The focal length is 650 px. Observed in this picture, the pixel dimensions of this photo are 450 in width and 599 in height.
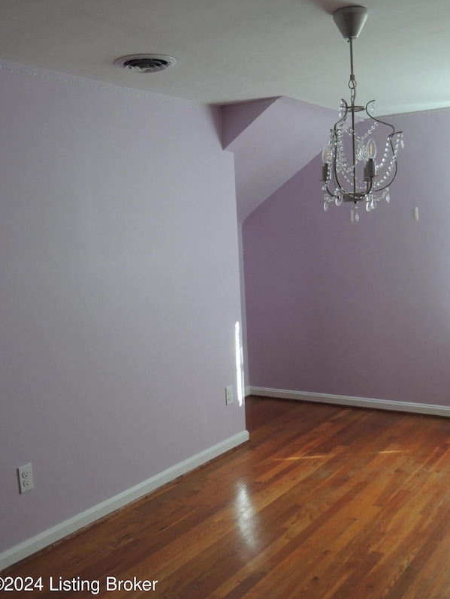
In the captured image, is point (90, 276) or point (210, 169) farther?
point (210, 169)

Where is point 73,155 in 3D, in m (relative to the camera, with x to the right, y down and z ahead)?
(-0.75, -0.71, 3.23)

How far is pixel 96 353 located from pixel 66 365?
0.68ft

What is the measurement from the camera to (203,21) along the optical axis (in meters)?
2.42

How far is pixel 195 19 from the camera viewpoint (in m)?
2.41

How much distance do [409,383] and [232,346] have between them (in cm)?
153

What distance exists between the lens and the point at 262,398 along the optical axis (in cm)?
562

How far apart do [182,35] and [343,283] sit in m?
2.99

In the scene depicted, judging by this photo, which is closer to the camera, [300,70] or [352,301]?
[300,70]

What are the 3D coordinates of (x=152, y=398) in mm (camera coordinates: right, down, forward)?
(-414, 561, 3721)

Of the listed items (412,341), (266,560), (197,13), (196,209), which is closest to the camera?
(197,13)

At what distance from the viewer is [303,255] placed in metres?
5.36

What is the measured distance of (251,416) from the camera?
16.8ft

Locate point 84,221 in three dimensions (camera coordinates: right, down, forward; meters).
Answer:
(-0.71, -0.39, 3.28)

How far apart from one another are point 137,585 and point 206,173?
2420 millimetres

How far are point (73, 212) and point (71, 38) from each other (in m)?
0.90

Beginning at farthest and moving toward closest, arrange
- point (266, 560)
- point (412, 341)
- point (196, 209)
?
point (412, 341) → point (196, 209) → point (266, 560)

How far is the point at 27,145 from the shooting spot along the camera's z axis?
9.83ft

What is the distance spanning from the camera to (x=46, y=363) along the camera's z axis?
10.1 ft

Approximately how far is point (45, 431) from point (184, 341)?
1113 mm

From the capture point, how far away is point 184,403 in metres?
3.97

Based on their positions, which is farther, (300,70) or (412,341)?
(412,341)

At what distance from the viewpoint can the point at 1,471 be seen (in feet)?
9.49
